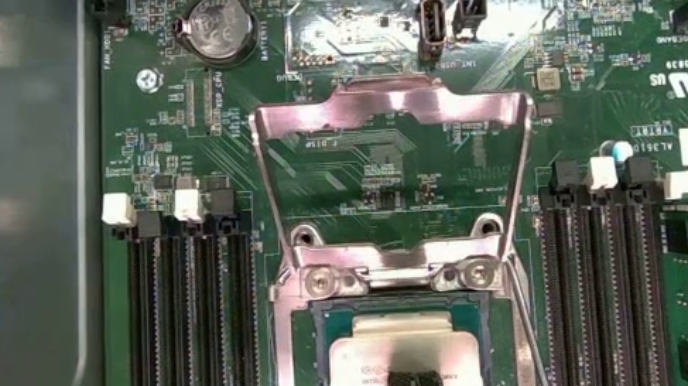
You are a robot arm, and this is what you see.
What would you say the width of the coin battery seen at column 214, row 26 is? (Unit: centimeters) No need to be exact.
2
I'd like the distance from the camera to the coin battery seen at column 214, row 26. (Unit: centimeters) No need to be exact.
17
